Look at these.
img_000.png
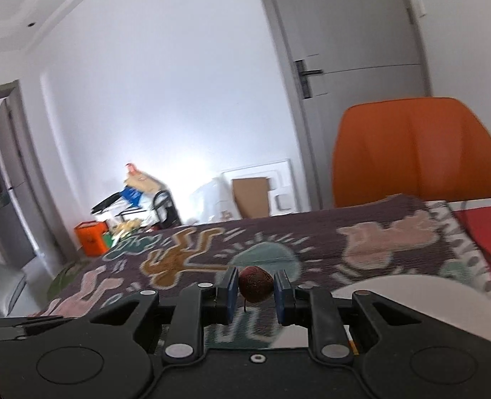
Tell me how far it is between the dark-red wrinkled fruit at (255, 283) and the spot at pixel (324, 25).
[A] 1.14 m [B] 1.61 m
[B] 1.61 m
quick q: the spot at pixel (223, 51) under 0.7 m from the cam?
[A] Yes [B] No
[B] No
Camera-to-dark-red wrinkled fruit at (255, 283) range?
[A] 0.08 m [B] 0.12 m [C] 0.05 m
[B] 0.12 m
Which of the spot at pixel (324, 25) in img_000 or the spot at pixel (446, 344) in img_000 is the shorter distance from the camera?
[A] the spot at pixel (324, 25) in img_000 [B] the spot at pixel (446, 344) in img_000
[B] the spot at pixel (446, 344) in img_000
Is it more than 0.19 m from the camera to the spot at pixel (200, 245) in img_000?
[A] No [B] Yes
[B] Yes
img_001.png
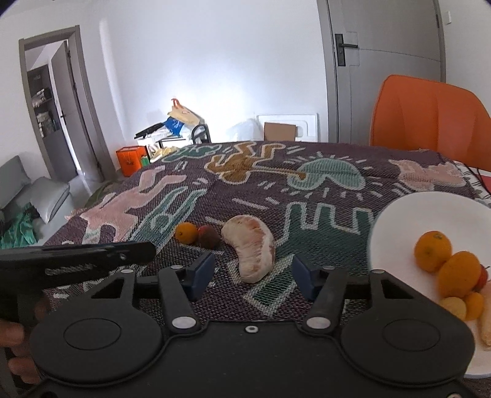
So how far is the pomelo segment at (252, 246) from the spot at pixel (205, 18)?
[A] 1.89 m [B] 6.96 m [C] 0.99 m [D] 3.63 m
[A] 1.89 m
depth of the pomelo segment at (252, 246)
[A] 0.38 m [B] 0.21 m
[B] 0.21 m
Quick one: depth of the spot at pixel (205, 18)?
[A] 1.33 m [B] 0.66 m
[A] 1.33 m
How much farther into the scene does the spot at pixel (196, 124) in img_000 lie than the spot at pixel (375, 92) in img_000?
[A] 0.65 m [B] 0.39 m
[B] 0.39 m
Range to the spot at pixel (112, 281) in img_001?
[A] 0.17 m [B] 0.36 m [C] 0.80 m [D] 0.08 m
[D] 0.08 m
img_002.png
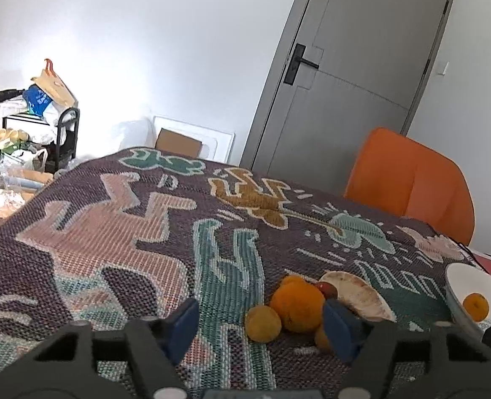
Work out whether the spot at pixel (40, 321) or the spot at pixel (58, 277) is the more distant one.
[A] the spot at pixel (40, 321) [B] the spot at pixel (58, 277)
[B] the spot at pixel (58, 277)
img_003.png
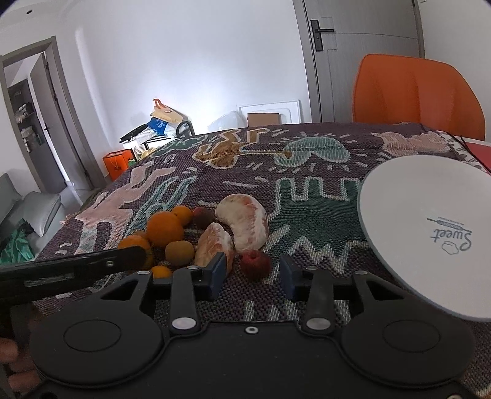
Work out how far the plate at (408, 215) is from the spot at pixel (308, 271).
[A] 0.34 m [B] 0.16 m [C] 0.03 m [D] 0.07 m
[B] 0.16 m
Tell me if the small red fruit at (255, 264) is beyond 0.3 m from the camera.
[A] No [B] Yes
[A] No
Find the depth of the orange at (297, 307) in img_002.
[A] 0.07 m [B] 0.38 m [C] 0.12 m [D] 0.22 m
[D] 0.22 m
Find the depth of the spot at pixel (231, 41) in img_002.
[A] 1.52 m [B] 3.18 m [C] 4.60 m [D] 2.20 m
[A] 1.52 m
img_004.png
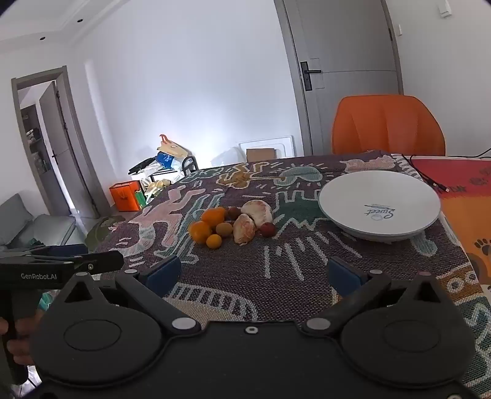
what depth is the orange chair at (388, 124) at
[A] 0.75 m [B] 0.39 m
[A] 0.75 m
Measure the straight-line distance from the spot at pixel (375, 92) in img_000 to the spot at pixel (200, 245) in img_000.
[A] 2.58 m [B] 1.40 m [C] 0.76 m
[B] 1.40 m
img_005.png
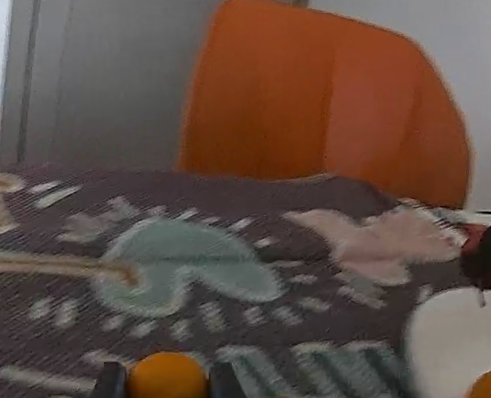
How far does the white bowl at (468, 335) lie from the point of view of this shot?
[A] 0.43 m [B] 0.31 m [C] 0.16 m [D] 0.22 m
[B] 0.31 m
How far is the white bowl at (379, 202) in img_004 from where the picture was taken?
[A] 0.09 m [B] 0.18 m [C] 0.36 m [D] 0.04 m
[C] 0.36 m
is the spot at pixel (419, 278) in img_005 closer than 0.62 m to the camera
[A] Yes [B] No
[A] Yes
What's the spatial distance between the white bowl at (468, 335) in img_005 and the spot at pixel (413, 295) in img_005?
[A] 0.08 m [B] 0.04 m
[A] 0.08 m
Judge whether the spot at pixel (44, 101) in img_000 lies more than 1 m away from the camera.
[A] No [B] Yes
[B] Yes
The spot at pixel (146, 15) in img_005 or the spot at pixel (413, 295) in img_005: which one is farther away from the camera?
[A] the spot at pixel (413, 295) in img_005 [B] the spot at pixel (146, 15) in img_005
[B] the spot at pixel (146, 15) in img_005
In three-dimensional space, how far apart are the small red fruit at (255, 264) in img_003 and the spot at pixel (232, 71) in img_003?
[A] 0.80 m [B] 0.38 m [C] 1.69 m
[C] 1.69 m
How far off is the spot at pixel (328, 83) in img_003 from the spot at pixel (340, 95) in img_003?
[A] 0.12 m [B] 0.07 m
[A] 0.12 m
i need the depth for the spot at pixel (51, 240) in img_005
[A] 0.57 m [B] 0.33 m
[B] 0.33 m
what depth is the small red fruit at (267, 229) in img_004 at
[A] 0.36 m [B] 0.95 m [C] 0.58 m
[A] 0.36 m
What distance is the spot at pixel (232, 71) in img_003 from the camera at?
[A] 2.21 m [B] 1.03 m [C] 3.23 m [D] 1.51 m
[D] 1.51 m
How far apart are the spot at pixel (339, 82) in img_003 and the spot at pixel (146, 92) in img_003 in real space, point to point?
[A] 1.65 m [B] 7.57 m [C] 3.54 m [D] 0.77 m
[A] 1.65 m
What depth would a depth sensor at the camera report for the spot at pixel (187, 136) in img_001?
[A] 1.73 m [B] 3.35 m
[A] 1.73 m
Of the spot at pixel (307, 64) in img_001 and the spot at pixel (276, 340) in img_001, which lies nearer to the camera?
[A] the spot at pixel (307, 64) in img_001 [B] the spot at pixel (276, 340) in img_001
[B] the spot at pixel (276, 340) in img_001
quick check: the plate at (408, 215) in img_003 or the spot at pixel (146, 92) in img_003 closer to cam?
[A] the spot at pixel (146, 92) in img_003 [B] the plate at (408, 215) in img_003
[B] the plate at (408, 215) in img_003
